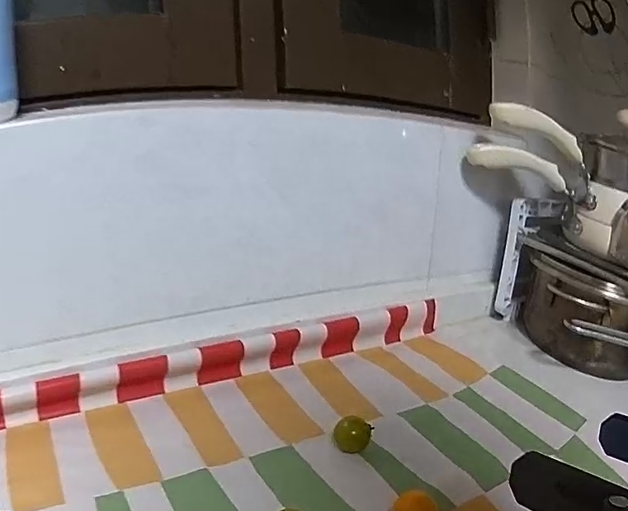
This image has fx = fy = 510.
the spot at pixel (256, 461) z-depth = 35.0 cm
depth of the spot at pixel (460, 216) = 62.7 cm
the spot at pixel (282, 362) z-depth = 49.0 cm
